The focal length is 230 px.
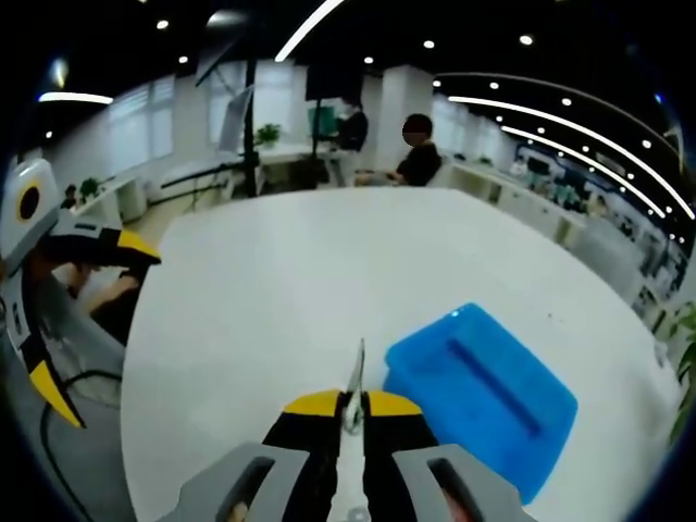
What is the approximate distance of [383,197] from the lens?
2.254 ft

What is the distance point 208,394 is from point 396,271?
0.983 ft

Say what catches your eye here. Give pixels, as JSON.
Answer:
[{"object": "tweezers", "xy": [356, 380]}]

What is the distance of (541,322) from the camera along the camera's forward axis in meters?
0.272

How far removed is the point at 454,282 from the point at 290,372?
0.276 metres

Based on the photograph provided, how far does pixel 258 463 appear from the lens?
45 millimetres

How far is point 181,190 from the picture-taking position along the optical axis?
313.1 cm

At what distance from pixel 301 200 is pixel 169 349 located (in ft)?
1.677

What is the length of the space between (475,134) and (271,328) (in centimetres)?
604.0

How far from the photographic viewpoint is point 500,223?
25.84 inches

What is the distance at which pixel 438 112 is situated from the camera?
3747mm

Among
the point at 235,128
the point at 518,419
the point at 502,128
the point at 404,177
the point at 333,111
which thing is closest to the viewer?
the point at 518,419

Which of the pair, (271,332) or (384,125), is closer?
(271,332)

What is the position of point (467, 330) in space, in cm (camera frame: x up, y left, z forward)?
(-5.6, -12.3, 22.0)

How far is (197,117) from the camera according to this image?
2541 millimetres

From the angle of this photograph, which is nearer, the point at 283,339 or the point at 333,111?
the point at 283,339

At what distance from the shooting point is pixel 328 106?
1.320 m

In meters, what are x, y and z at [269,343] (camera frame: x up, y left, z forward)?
(-0.068, 0.086, 0.221)
